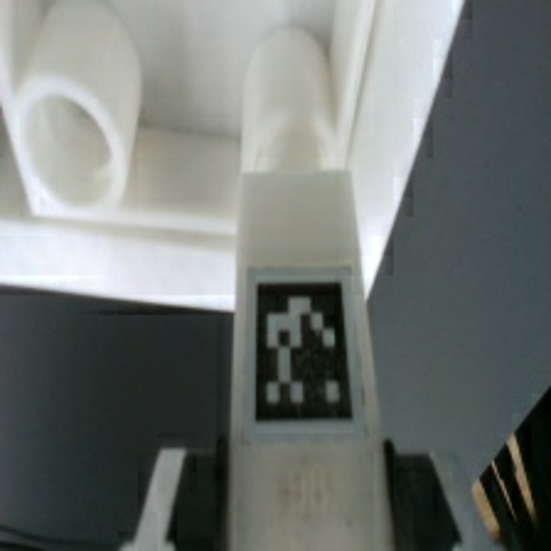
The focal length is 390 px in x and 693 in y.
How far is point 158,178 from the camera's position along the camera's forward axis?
140 mm

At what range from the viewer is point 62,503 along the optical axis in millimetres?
306

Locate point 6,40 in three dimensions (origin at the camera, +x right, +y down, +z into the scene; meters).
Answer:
(-0.075, -0.036, 0.106)

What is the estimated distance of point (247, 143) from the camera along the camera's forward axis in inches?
5.06

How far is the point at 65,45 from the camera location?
11.3 cm

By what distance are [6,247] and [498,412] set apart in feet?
0.922

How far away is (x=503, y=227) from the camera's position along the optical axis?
0.601ft

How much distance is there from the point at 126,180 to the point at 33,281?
0.163ft

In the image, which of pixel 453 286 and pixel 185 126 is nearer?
pixel 185 126

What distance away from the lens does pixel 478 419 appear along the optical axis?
0.267 meters

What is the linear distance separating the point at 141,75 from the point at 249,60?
1.51 inches

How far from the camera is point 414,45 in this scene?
0.106m

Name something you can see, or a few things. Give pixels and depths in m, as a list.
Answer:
- white chair slab (173,210): 0.136 m
- round peg (75,124): 0.138 m

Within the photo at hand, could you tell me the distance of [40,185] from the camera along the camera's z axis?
0.410 feet

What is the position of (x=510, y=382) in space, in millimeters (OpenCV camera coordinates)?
(146, 40, 246)

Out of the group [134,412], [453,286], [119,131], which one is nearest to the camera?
[119,131]

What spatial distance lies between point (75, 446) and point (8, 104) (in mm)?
191
